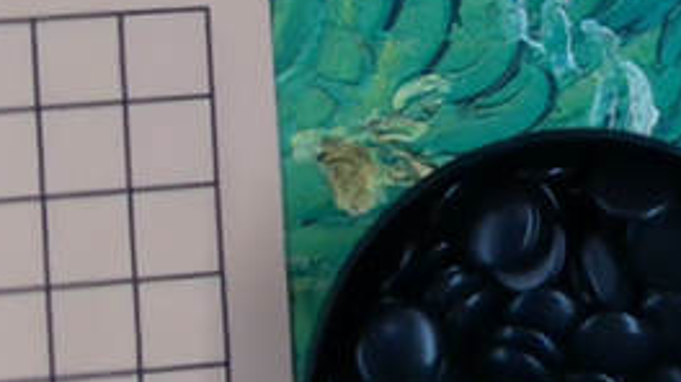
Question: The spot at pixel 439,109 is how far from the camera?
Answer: ~32.0 centimeters

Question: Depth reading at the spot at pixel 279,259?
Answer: ~32.5 centimeters

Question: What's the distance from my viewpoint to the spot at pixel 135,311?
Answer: ~33.0 centimeters

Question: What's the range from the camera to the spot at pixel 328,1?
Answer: ~32.3 centimeters

